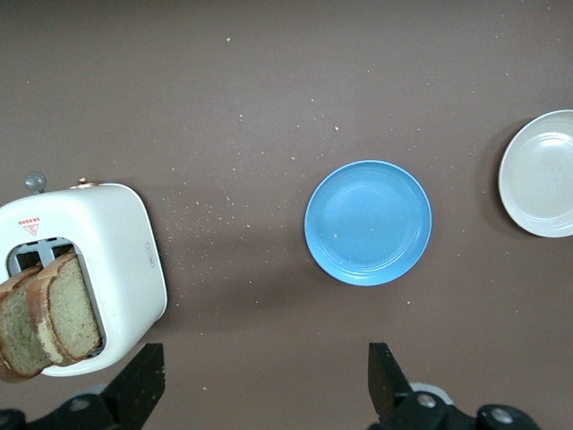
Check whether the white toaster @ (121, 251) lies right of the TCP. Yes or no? No
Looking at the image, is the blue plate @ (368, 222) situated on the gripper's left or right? right
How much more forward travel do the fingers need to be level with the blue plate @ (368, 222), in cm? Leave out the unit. 39.2
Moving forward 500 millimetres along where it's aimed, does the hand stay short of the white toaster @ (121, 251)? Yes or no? No
